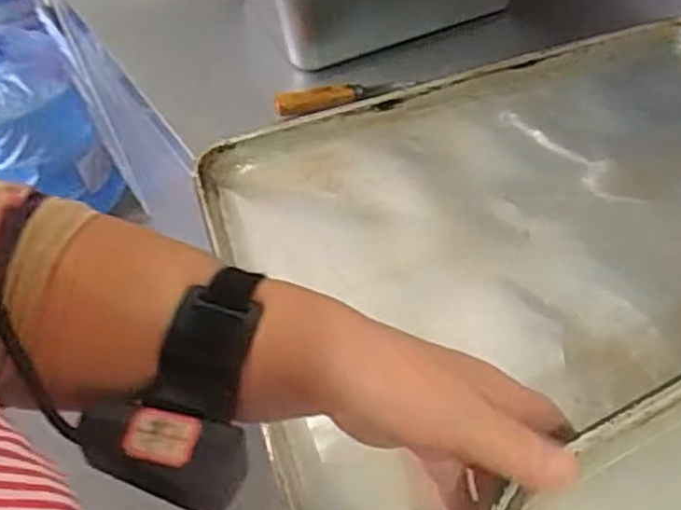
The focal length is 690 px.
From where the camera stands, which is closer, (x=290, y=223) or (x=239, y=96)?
(x=290, y=223)

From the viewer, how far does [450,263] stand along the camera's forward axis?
0.613 m

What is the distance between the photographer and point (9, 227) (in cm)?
33.8

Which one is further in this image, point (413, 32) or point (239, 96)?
point (239, 96)

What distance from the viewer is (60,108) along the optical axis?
1556 millimetres

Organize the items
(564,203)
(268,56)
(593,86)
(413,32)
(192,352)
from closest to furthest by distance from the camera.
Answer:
(192,352)
(564,203)
(593,86)
(413,32)
(268,56)

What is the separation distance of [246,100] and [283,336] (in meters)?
0.784

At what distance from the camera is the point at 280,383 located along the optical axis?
0.334m

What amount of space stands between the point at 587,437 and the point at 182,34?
90.1cm

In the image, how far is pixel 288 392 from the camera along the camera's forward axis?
337mm

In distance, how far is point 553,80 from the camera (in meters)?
0.740

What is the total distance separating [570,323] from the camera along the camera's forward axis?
54.6cm

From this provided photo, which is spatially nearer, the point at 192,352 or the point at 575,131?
the point at 192,352

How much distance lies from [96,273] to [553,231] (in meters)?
0.422

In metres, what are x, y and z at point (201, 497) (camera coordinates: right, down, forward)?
(-0.055, 0.099, 0.311)

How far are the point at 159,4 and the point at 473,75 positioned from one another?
20.76 inches

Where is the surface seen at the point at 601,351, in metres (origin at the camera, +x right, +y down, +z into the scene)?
(0.208, 0.077, 0.537)

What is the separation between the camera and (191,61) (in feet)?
3.454

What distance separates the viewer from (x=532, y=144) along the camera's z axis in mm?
705

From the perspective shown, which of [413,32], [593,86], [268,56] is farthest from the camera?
[268,56]

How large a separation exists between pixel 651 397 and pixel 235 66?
0.855 meters

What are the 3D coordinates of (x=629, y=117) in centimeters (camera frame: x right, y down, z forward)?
(31.2, -14.7, 70.1)

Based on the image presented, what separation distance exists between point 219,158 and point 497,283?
0.297m
